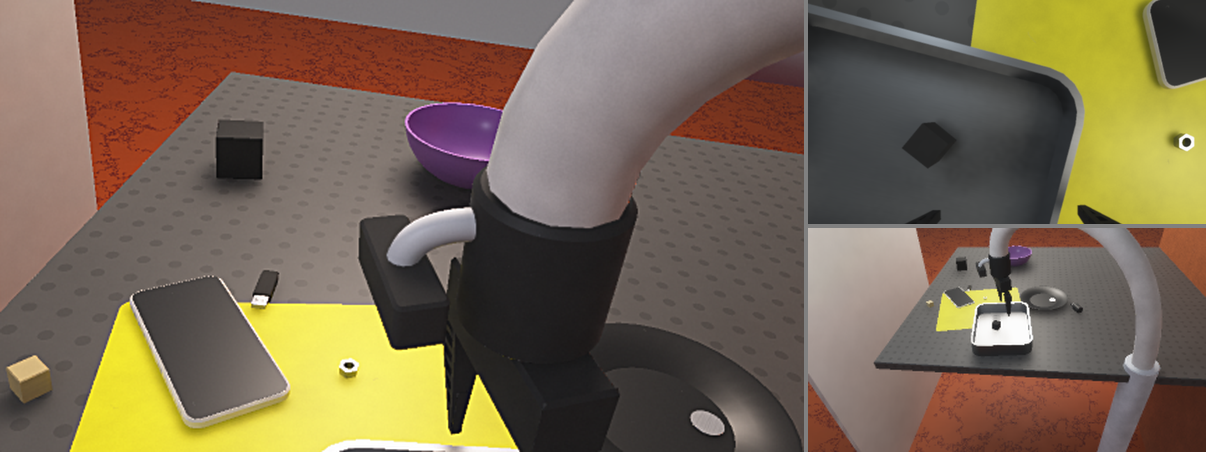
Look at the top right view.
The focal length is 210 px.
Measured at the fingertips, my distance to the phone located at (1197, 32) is 20.9 centimetres.
